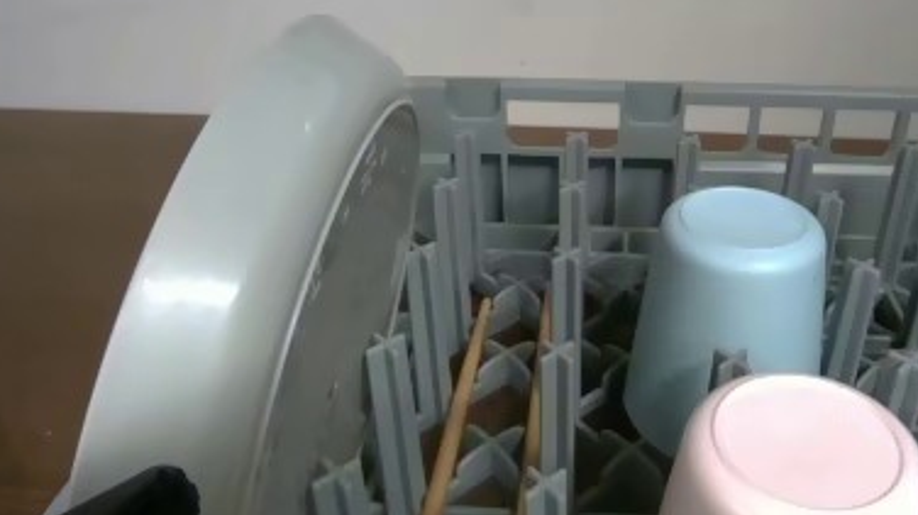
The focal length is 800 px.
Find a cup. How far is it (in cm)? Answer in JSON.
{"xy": [738, 262], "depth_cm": 25.9}
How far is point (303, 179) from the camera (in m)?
0.14
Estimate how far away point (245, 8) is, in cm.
59.7
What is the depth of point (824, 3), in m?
0.57
